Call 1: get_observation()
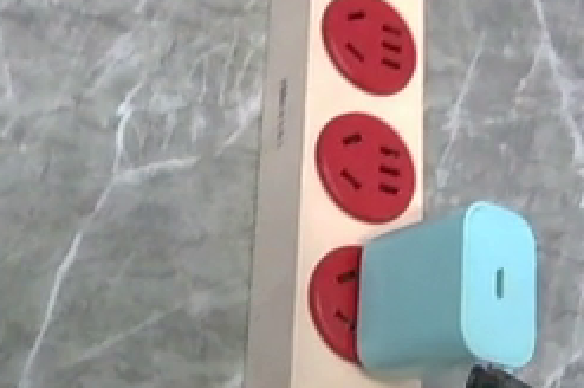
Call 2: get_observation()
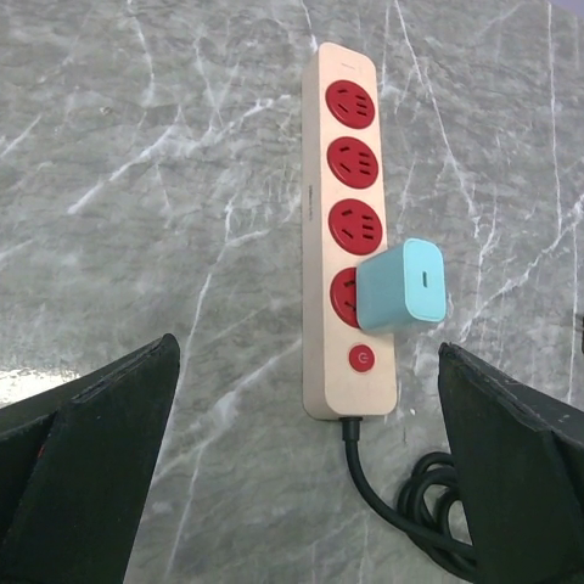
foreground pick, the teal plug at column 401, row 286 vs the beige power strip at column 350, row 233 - the teal plug
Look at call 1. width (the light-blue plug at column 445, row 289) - 0.049m
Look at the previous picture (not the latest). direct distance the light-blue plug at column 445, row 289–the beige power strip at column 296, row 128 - 0.079m
